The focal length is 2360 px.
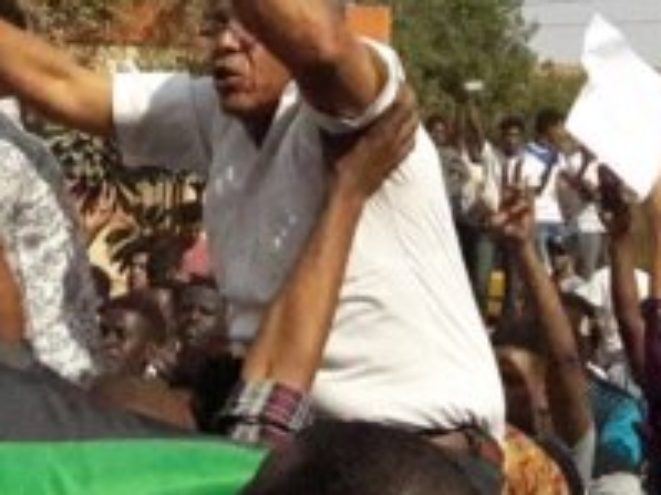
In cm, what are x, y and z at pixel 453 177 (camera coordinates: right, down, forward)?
(68, -39, 1337)

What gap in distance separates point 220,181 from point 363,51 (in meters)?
0.62

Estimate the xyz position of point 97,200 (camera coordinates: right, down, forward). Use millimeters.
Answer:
(-1438, -289, 14625)

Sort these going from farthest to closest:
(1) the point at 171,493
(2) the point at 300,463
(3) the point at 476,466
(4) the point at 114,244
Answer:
(4) the point at 114,244, (3) the point at 476,466, (1) the point at 171,493, (2) the point at 300,463

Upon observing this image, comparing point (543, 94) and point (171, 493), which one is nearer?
point (171, 493)

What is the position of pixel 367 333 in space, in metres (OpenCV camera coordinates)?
(0.06, 0.14, 3.79)

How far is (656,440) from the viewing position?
18.2 feet

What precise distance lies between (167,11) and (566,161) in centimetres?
550

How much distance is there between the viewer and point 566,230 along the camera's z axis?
1492cm

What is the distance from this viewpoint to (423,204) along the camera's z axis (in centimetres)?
383

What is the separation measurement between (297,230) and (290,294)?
1.46 ft

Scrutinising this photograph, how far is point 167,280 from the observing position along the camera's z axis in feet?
35.4

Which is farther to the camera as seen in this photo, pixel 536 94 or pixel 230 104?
pixel 536 94

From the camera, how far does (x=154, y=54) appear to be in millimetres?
18111

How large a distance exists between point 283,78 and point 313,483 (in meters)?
1.64

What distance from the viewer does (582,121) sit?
5.31m

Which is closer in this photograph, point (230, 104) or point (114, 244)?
point (230, 104)

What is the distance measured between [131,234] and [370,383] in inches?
439

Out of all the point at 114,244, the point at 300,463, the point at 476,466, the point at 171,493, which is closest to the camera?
the point at 300,463

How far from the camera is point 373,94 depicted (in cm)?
357

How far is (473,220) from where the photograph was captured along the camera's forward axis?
498 inches

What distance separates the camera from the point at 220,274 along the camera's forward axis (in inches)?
159

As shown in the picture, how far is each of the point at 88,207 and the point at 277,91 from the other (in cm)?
1051
